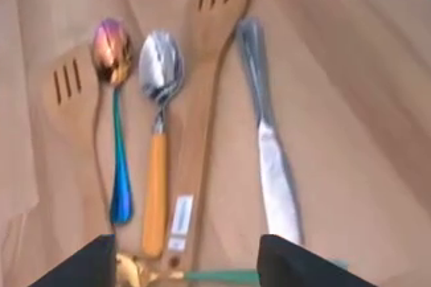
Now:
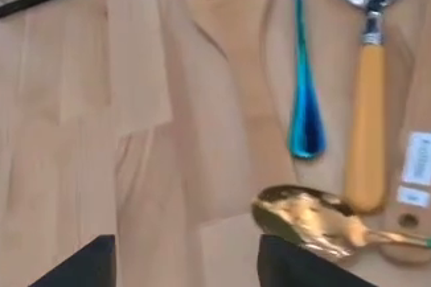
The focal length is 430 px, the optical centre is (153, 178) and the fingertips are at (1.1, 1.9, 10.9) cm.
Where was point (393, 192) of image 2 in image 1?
[166, 242]
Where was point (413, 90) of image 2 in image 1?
[179, 165]
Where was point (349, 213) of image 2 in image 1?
[138, 262]
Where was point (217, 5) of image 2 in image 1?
[64, 107]
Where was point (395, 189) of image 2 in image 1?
[168, 240]
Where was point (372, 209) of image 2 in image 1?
[157, 256]
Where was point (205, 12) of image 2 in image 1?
[56, 113]
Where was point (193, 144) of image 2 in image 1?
[52, 221]
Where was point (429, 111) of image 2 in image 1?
[187, 180]
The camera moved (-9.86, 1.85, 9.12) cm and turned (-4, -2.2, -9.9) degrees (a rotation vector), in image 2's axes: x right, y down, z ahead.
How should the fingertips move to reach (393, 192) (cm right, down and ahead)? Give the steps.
Match in image 1: (166, 242)
Lens distortion: small
Corrected for the turn = (166, 242) rotated by (4, 2.2, 9.9) degrees = (174, 214)
Disparity in x = 174 − 393 = -219 px
Pixels from centre = 174 − 153 = 21 px
Depth = (focal length × move right − pixels from centre × move ahead) / disparity = (430 × (-9.86) − 21 × 9.12) / (-219) = (-4239.8 − 191.52) / (-219) = -4431.32 / (-219) = 20.2 cm
Right of the camera = (x − centre x) × depth / focal length = (393 − 153) × 20.2 / 430 = 11.3 cm
Down from the camera = (y − centre y) × depth / focal length = (192 − 178) × 20.2 / 430 = 0.7 cm
Offset = (right, down, depth) − fingertips = (11.3, 0.7, 20.2) − (1.1, 1.9, 10.9) = (10.2, -1.2, 9.3) cm
Between the fingers? no
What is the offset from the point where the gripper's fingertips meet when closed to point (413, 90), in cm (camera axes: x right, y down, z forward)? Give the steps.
Match in image 1: (179, 165)
Lens distortion: small
Corrected for the turn = (179, 165) rotated by (4, 2.2, 9.9) degrees = (200, 141)
Disparity in x = 200 − 413 = -213 px
Pixels from centre = 200 − 153 = 47 px
Depth = (focal length × move right − pixels from centre × move ahead) / disparity = (430 × (-9.86) − 47 × 9.12) / (-213) = (-4239.8 − 428.64) / (-213) = -4668.44 / (-213) = 21.9 cm
Right of the camera ≈ 13.4 cm
Down from the camera ≈ -4.5 cm
Offset = (right, down, depth) − fingertips = (13.4, -4.5, 21.9) − (1.1, 1.9, 10.9) = (12.3, -6.4, 11.0) cm
Between the fingers? no
